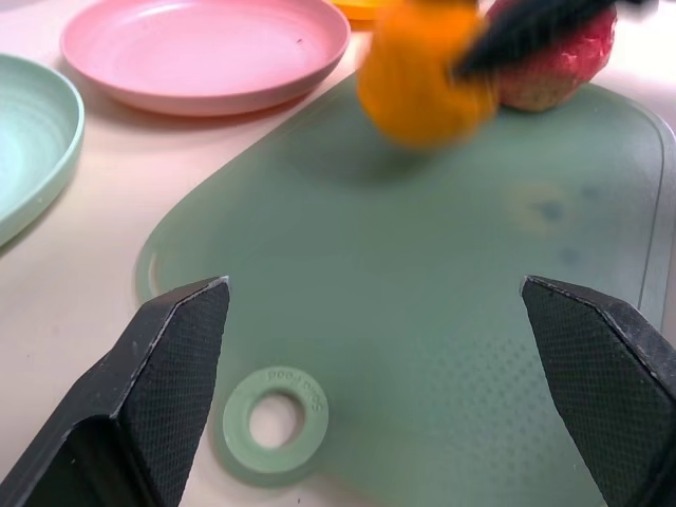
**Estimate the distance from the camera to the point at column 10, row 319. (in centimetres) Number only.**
16.1

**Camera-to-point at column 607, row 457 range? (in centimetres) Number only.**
6.9

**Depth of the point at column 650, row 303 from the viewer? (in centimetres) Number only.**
17.6

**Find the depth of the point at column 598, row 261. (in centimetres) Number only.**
18.9

